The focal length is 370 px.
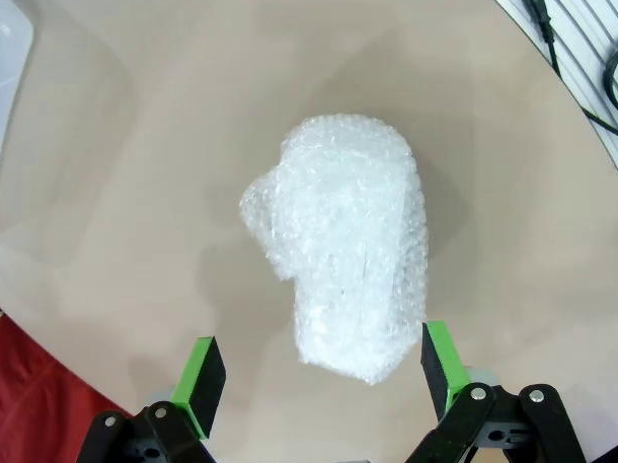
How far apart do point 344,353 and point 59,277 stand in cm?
31.2

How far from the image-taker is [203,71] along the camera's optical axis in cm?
22.2

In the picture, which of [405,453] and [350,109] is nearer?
[350,109]

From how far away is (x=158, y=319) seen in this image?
33.0cm

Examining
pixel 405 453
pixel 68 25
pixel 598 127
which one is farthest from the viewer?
pixel 405 453

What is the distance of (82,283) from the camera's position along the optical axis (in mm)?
326

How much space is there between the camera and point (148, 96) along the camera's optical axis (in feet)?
0.77

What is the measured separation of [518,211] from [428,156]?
81mm

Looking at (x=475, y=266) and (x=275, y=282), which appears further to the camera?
(x=275, y=282)

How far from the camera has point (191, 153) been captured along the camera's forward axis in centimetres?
25.0

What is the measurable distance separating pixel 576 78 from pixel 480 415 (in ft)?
1.25

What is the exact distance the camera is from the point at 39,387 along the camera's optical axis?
43.4cm

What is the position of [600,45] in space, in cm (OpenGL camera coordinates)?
(31.1, 20.2, -26.7)

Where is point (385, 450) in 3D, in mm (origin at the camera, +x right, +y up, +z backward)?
(92, -267, -388)

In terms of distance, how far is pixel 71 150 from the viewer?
0.853 feet

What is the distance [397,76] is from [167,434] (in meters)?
0.22

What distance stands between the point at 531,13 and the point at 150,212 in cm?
39.9

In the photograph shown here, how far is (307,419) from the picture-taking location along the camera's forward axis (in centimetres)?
37.3

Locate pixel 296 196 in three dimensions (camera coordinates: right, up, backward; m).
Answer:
(-0.006, 0.016, -0.166)

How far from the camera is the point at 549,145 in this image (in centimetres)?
21.2

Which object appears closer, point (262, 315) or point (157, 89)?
point (157, 89)

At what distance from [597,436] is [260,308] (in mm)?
524

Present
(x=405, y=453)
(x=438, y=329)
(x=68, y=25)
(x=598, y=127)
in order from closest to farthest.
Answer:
(x=438, y=329)
(x=68, y=25)
(x=598, y=127)
(x=405, y=453)
